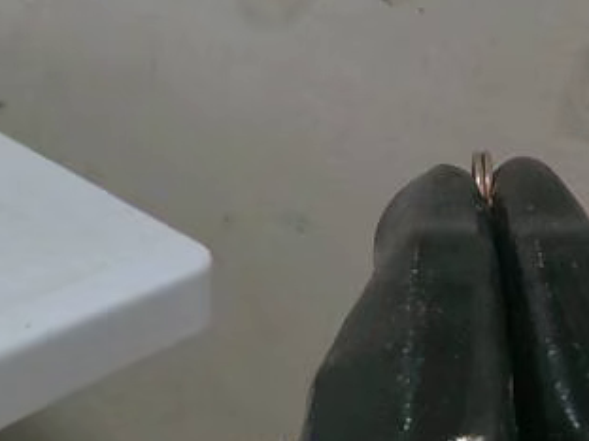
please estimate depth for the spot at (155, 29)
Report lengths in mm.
Approx. 612 mm
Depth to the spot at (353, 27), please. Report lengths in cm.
Approx. 48.3 cm
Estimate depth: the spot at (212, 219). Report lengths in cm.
Approx. 62.2 cm
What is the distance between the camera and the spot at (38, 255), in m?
Approx. 0.435 m
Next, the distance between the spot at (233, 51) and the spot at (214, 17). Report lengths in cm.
Approx. 3.0 cm
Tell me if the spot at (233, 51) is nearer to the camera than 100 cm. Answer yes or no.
Yes
